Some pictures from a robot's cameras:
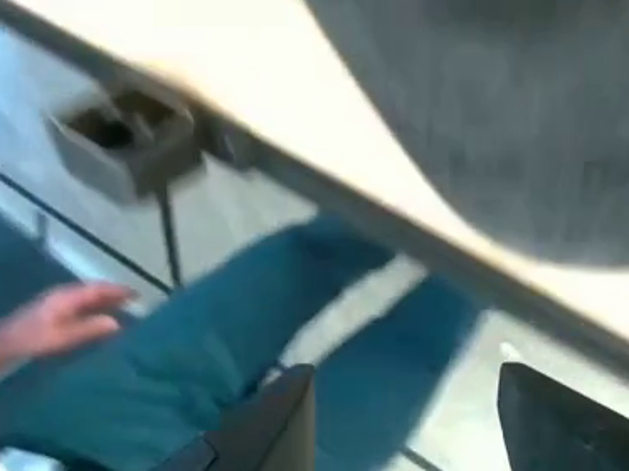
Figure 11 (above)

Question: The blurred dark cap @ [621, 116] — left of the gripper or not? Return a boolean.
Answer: False

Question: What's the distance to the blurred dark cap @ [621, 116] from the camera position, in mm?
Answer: ~139 millimeters

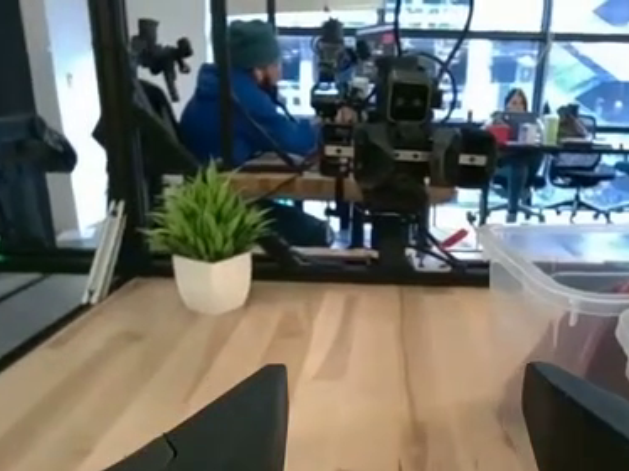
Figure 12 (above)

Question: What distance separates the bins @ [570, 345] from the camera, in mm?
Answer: ~310 millimeters

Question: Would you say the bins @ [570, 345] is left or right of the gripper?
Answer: Right

